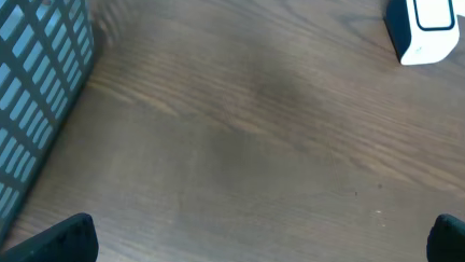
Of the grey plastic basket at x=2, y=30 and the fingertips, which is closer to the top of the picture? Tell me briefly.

The grey plastic basket at x=2, y=30 is closer to the top edge than the fingertips.

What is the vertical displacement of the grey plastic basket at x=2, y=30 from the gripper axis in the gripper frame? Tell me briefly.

Offset is 1.7 cm up.

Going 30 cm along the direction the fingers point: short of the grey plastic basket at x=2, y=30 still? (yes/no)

no

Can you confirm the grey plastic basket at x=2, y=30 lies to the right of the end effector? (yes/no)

no

